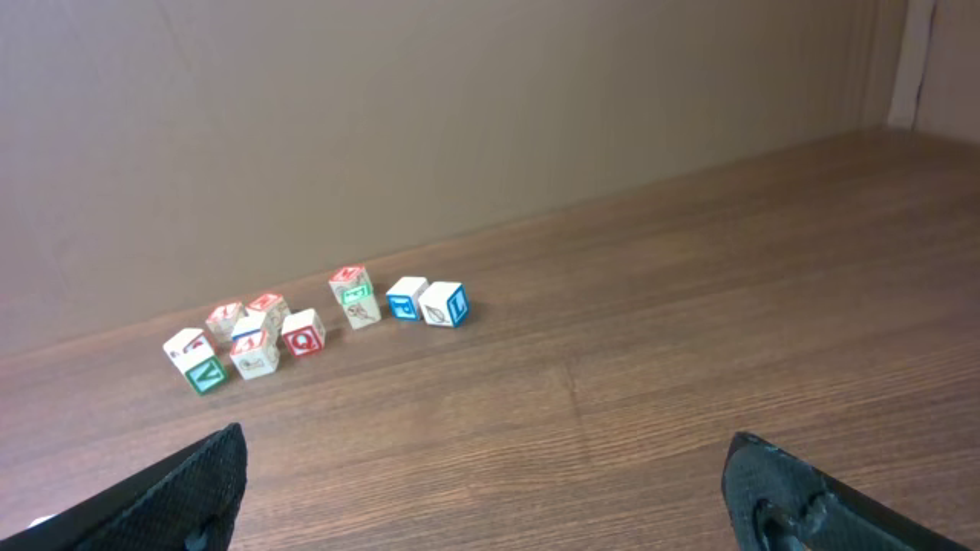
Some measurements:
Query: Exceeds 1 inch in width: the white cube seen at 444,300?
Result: Yes.
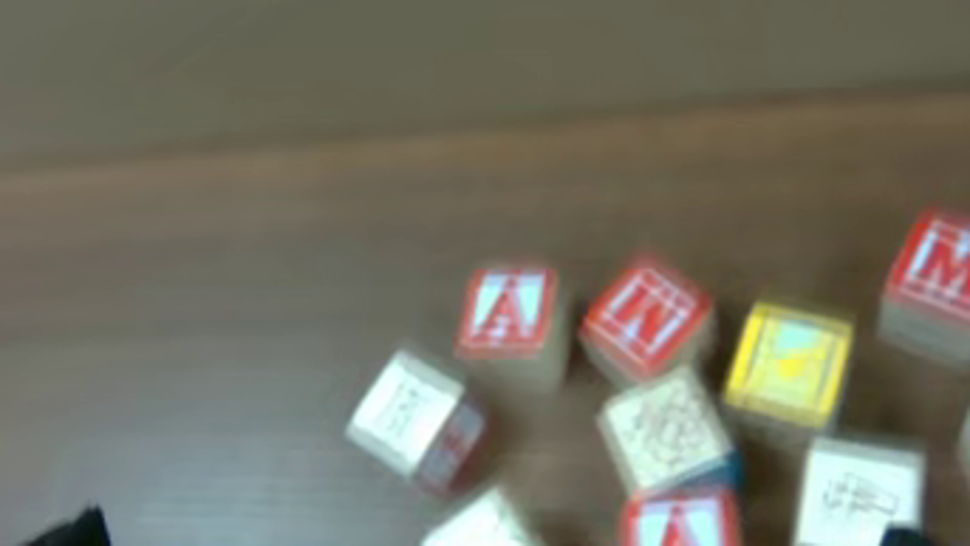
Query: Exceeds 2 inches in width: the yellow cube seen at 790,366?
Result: No.
